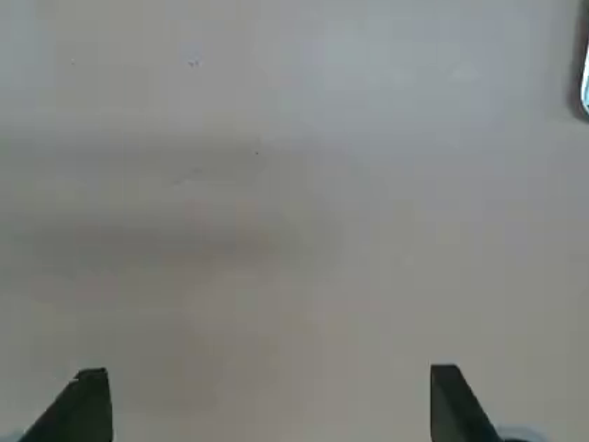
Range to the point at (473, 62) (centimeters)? 52.1 cm or so.
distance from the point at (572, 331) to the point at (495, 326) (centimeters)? Approximately 8.2 cm.
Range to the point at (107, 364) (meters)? The camera is 0.597 m from the point at (107, 364).
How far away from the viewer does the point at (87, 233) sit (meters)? I'd estimate 0.567 m.
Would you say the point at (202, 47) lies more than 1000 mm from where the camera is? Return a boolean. False
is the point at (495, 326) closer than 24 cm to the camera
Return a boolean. False
